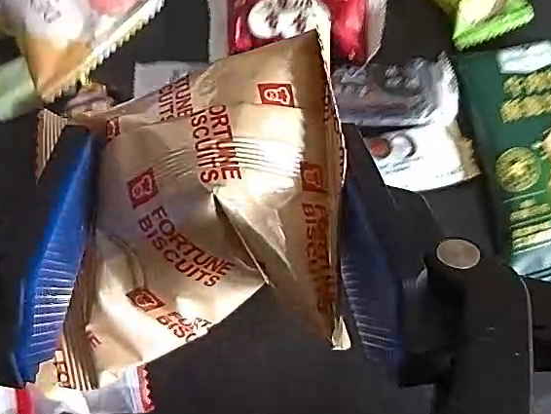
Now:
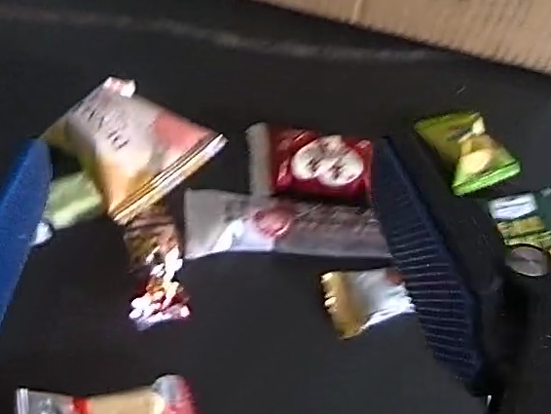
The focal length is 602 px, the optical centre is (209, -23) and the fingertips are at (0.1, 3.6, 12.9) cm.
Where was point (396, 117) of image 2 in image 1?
out of view
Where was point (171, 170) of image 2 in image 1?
[104, 38]
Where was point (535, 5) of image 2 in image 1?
out of view
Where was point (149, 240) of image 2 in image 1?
[82, 118]
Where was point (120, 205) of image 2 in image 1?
[48, 80]
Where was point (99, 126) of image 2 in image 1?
[31, 0]
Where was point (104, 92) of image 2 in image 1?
out of view
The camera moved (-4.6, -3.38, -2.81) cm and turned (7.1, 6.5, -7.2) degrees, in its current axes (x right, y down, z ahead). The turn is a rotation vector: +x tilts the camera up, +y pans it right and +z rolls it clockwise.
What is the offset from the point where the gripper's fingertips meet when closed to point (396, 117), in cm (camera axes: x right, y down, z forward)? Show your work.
Same point in image 1: out of view, so can't triangulate
Estimated depth: about 26.8 cm
Right of the camera: about 8.8 cm
Down from the camera: about 6.6 cm
From the fingertips = (right, down, depth) - fingertips = (8.8, 6.6, 26.8) - (0.1, 3.6, 12.9) = (8.7, 3.0, 13.9) cm
Would the fingertips close on that exact spot? no
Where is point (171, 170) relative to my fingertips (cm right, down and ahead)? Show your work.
Same point in image 1: (104, 38)
Lens distortion: small
With the camera's turn undone = (104, 38) rotated by (-7.1, -6.5, 7.2) degrees = (17, 99)
Shift in x = 17 - 171 = -154 px
Pixels from centre = 17 - 209 = -192 px
Depth = (focal length * move right - pixels from centre * move ahead) / shift = (602 * (-4.6) - (-192) * (-2.81)) / (-154) = (-2769.2 - 539.52) / (-154) = -3308.72 / (-154) = 21.5 cm
Right of the camera: about -1.4 cm
Down from the camera: about 7.2 cm
From the fingertips = (right, down, depth) - fingertips = (-1.4, 7.2, 21.5) - (0.1, 3.6, 12.9) = (-1.5, 3.6, 8.6) cm
Would the fingertips close on that exact spot? no
